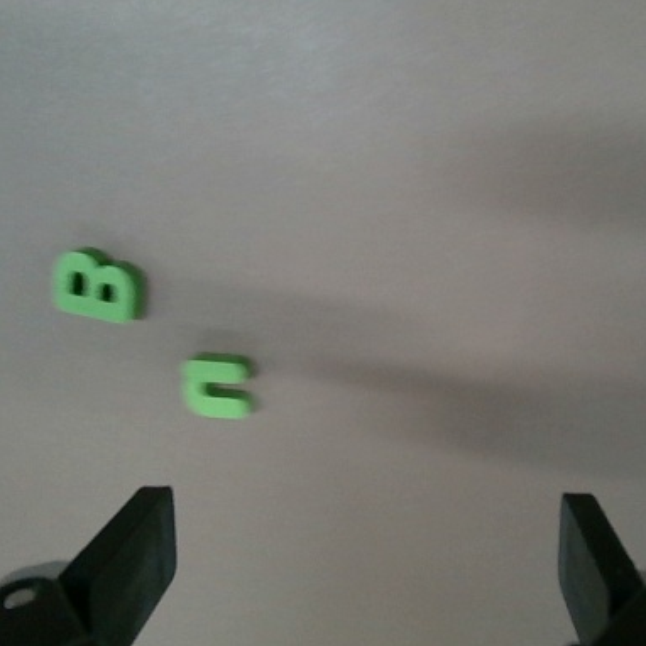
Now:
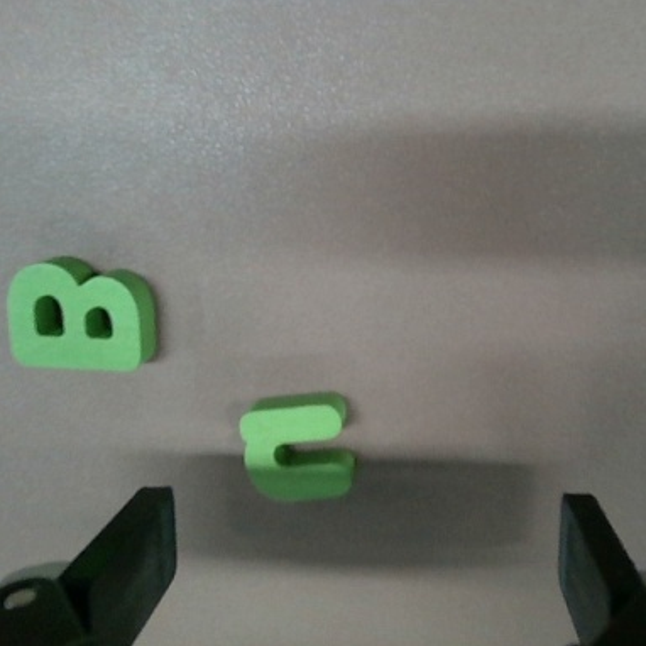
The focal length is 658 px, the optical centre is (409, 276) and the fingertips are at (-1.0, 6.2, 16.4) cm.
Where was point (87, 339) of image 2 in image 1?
[98, 300]
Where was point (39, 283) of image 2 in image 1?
[73, 263]
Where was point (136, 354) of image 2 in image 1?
[126, 313]
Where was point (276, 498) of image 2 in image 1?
[200, 413]
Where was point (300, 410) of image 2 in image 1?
[220, 363]
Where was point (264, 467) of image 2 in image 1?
[193, 394]
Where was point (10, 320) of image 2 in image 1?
[53, 282]
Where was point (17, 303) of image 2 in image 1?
[58, 273]
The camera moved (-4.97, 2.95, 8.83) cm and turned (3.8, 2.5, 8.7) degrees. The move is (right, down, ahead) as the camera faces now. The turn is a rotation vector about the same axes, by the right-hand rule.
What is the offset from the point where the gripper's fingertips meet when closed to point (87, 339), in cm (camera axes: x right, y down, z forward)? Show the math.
Match in image 1: (98, 300)
Lens distortion: small
With the camera's turn undone = (98, 300) rotated by (-3.8, -2.5, -8.7) degrees = (71, 395)
Parallax in y = 395 − 339 = 56 px
Pixels from centre = 395 − 276 = 119 px
Depth = (focal length × move down − pixels from centre × move ahead) ÷ parallax = (658 × 2.95 − 119 × 8.83) ÷ 56 = (1941.1 − 1050.77) ÷ 56 = 890.33 ÷ 56 = 15.9 cm
Right of the camera = (x − centre x) × depth ÷ focal length = (87 − 409) × 15.9 ÷ 658 = -7.8 cm
Down from the camera = (y − centre y) × depth ÷ focal length = (339 − 276) × 15.9 ÷ 658 = 1.5 cm
Offset = (right, down, depth) − fingertips = (-7.8, 1.5, 15.9) − (-1.0, 6.2, 16.4) = (-6.8, -4.7, -0.5) cm
Between the fingers? no
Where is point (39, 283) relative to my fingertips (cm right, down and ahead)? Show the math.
Match in image 1: (73, 263)
Lens distortion: small
With the camera's turn undone = (73, 263) rotated by (-3.8, -2.5, -8.7) degrees = (40, 361)
Parallax in y = 361 − 283 = 78 px
Pixels from centre = 361 − 276 = 85 px
Depth = (focal length × move down − pixels from centre × move ahead) ÷ parallax = (658 × 2.95 − 85 × 8.83) ÷ 78 = (1941.1 − 750.55) ÷ 78 = 1190.55 ÷ 78 = 15.3 cm
Right of the camera = (x − centre x) × depth ÷ focal length = (39 − 409) × 15.3 ÷ 658 = -8.6 cm
Down from the camera = (y − centre y) × depth ÷ focal length = (283 − 276) × 15.3 ÷ 658 = 0.2 cm
Offset = (right, down, depth) − fingertips = (-8.6, 0.2, 15.3) − (-1.0, 6.2, 16.4) = (-7.6, -6.0, -1.1) cm
Between the fingers? no
